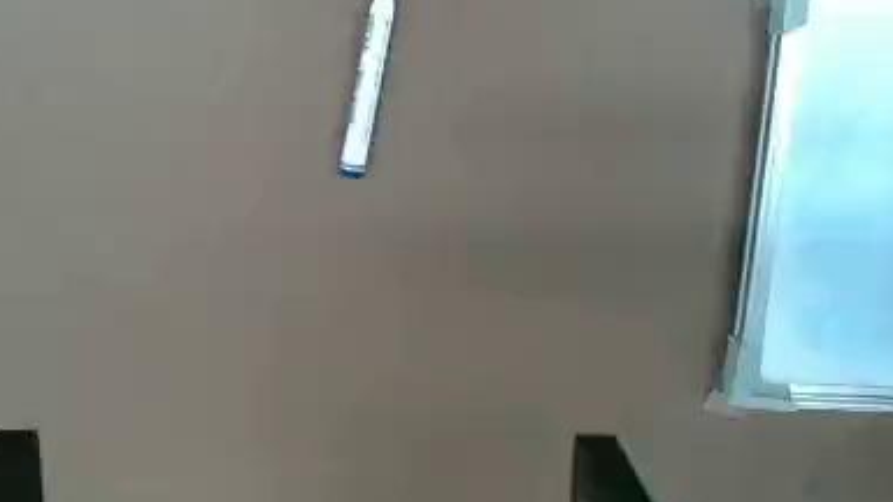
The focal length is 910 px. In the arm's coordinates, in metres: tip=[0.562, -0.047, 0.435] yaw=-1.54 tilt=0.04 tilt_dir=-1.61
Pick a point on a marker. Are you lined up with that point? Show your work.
Marker: pixel (366, 75)
Where the gripper would land: (334, 147)
Gap right in the image ~ 0.020 m
Gap up in the image ~ 0.045 m
Image right, in the arm's axes = (cos(yaw), sin(yaw)) = (cos(-1.54), sin(-1.54)) = (0.031, -1.000)
Image up, in the arm's axes = (-sin(yaw), cos(yaw)) = (1.000, 0.031)
Move = gap right * image right + gap up * image up = 0.020 * (0.031, -1.000) + 0.045 * (1.000, 0.031) = (0.046, -0.019) m
Goal = tip + move = (0.562, -0.047) + (0.046, -0.019) = (0.608, -0.066) m
Length of the move = sqrt(0.046**2 + (-0.019)**2) = 0.050 m
Lined up (within 0.02 m)? 0.050 >= 0.02, so no
